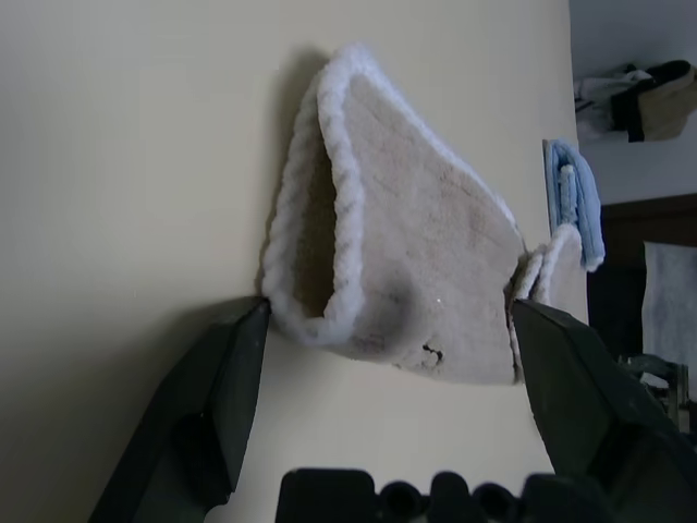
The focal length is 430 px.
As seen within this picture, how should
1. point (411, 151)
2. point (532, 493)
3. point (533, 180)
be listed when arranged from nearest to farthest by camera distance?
point (532, 493) → point (411, 151) → point (533, 180)

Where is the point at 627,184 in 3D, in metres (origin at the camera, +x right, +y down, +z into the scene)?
(1.384, -0.404, 2.105)

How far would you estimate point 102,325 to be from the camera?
0.105 meters

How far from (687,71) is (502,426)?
219.5 cm

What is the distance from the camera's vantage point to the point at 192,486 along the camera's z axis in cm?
7.5

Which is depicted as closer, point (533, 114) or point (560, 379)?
point (560, 379)

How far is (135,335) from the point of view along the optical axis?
0.363ft

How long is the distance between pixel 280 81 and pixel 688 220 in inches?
94.90

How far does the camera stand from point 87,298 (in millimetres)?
102

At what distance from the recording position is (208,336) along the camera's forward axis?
0.288 ft

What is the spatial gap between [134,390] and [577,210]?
0.546 meters

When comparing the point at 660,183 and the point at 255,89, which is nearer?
the point at 255,89

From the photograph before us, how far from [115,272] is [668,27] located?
2397mm

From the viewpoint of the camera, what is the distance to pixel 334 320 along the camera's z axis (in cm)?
12.4

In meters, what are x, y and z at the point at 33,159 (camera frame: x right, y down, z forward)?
(-0.069, -0.023, 0.094)

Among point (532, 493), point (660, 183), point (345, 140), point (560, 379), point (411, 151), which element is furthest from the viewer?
point (660, 183)

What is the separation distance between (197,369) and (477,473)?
0.291 metres

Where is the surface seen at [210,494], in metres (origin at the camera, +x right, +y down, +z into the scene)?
(-0.025, 0.042, 0.080)

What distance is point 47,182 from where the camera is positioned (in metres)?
0.096

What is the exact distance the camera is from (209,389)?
0.243 ft

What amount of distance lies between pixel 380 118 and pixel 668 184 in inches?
94.43

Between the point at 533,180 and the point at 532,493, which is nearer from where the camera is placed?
the point at 532,493

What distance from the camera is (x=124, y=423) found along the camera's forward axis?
0.106 metres
